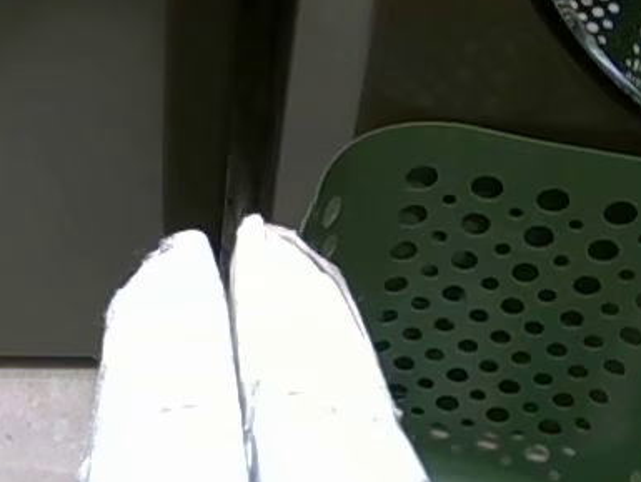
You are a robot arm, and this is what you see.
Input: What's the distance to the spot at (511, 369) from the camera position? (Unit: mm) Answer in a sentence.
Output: That's 770 millimeters.
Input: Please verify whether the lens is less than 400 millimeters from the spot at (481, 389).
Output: no
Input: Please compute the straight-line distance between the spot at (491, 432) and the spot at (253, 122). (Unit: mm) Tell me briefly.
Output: Around 291 millimeters, point to point.
